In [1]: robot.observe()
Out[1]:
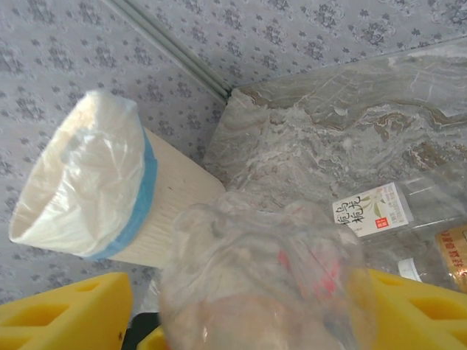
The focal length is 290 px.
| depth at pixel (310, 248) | 9.5 centimetres |
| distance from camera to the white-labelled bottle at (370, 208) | 34.4 centimetres |
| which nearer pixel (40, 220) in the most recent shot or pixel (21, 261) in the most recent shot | pixel (40, 220) in the most recent shot |
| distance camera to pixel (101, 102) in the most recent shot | 41.6 centimetres |
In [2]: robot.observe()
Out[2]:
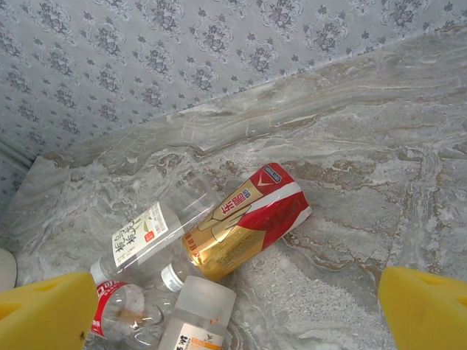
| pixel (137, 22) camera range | 46.4 centimetres |
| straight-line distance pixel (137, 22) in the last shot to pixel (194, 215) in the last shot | 32.6 centimetres |
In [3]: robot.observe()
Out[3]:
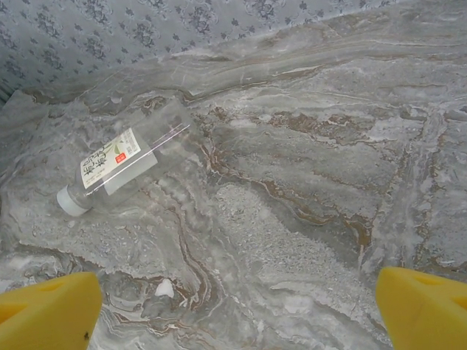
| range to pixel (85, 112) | 52.1 centimetres |
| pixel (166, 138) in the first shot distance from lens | 73.0 centimetres |
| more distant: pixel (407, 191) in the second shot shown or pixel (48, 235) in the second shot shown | pixel (48, 235) in the second shot shown |
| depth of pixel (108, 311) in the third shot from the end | 8.1 centimetres |
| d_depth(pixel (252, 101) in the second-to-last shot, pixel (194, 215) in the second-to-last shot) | 9.7 centimetres |
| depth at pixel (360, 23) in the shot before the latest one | 44.9 centimetres |
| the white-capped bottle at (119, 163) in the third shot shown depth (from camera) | 33.8 centimetres |
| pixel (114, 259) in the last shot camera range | 33.1 centimetres |
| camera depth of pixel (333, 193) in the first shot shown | 44.3 centimetres |
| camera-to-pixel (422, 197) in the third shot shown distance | 25.9 centimetres |
